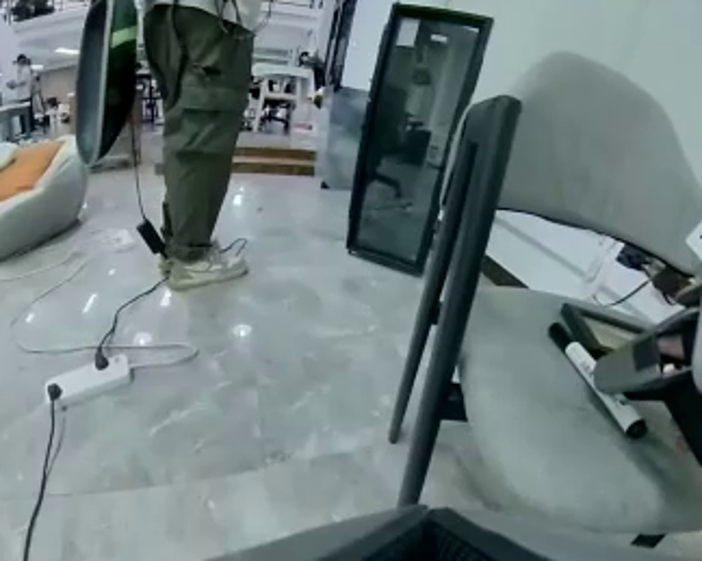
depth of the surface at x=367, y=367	86 centimeters
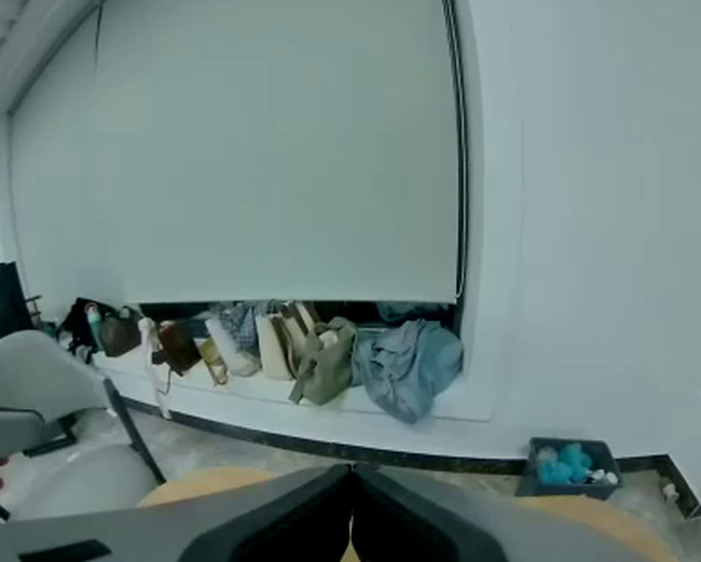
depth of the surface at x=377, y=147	89 centimeters
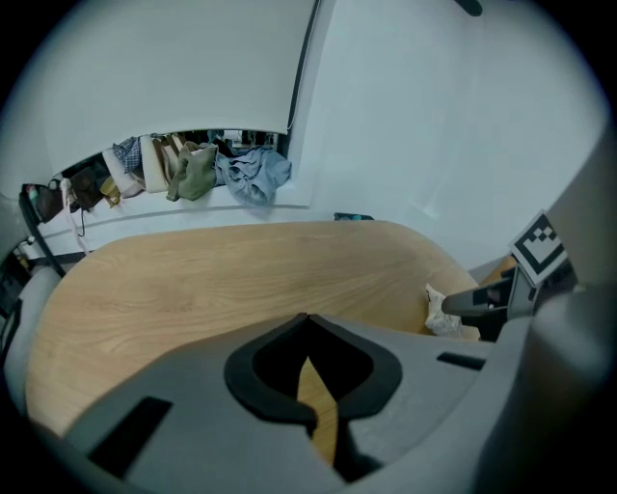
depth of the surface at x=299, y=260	23 centimeters
